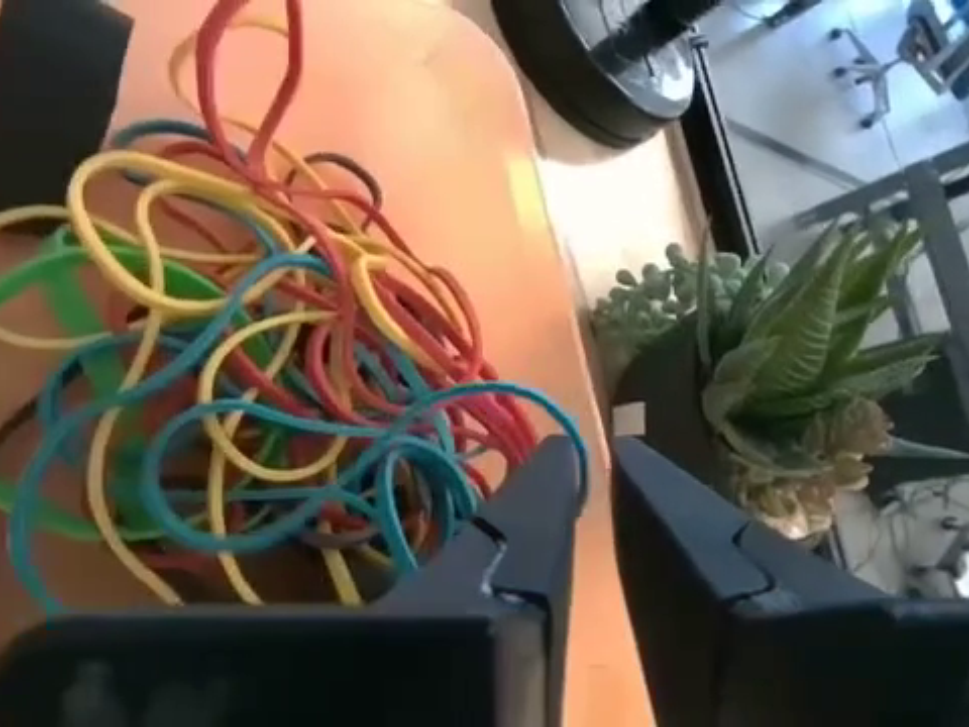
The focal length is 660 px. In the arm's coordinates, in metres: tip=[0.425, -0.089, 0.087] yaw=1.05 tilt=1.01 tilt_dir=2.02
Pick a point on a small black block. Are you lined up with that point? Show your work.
Small black block: pixel (33, 99)
Spot straight below the gripper: (440, 513)
Gap right in the image ≈ -0.089 m
Gap up in the image ≈ 0.063 m
Image right, in the arm's axes = (cos(yaw), sin(yaw)) = (cos(1.05), sin(1.05)) = (0.498, 0.867)
Image up, in the arm's axes = (-sin(yaw), cos(yaw)) = (-0.867, 0.498)
Move = gap right · image right + gap up · image up = -0.089 · (0.498, 0.867) + 0.063 · (-0.867, 0.498) = (-0.099, -0.046) m
Target = tip + move = (0.425, -0.089) + (-0.099, -0.046) = (0.326, -0.135) m
Distance to move = √((-0.099)² + (-0.046)²) = 0.109 m
Lined up (within 0.02 m)? 0.109 ≥ 0.02, so no
